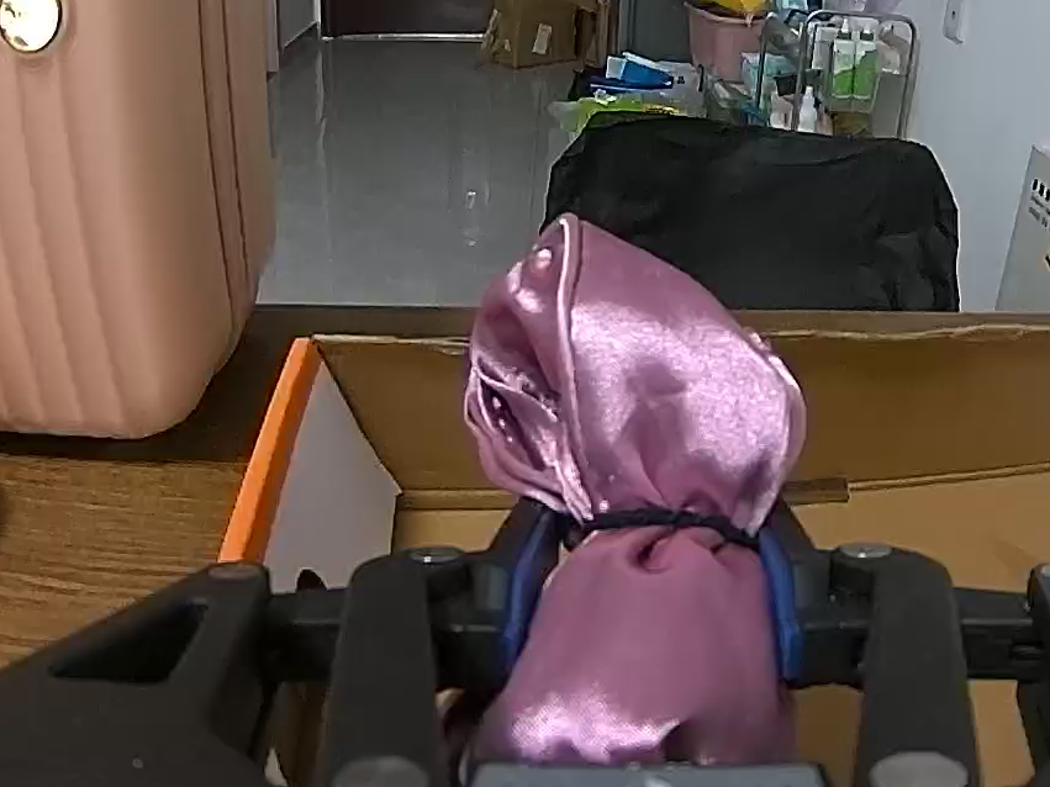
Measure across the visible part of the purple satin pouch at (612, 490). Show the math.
Physical size ≈ 4.1 cm
Opposite edges: (507, 490), (781, 490)
Size in pixels = 781 - 507 = 274 px
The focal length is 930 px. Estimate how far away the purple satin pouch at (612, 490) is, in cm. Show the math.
Distance = focal length * physical size / size in pixels = 930 * 4.1 / 274 = 13.9 cm
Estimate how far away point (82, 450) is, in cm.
32.1
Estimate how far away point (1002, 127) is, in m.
1.510
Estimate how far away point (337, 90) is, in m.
3.560
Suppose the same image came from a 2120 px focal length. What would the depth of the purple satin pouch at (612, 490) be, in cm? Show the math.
Distance = focal length * physical size / size in pixels = 2120 * 4.1 / 274 = 31.7 cm
